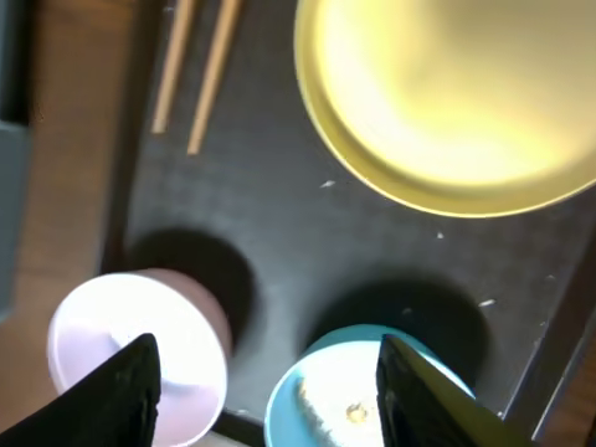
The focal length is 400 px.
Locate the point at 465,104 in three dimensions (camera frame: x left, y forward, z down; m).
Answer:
(-0.090, 0.227, -0.065)

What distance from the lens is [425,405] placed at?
75 millimetres

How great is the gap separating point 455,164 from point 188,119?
16.2cm

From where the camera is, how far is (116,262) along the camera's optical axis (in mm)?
279

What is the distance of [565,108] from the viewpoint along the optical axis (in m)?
0.221

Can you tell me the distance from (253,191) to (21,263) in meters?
0.195

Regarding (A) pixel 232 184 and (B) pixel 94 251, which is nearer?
(A) pixel 232 184

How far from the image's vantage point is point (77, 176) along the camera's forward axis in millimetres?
270

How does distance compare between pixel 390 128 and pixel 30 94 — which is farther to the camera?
pixel 30 94

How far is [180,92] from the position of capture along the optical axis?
24.9 cm

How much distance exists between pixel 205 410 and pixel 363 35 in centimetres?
24.2

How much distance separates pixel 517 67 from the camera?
220mm

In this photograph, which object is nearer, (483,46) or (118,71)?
(483,46)

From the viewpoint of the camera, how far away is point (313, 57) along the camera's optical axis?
0.224 m

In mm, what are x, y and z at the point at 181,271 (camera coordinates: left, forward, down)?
(80, 273, 33)

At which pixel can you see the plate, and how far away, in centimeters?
(479, 101), 22.6 centimeters

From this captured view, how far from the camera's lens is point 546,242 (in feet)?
0.781

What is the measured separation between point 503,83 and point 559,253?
10.0 centimetres
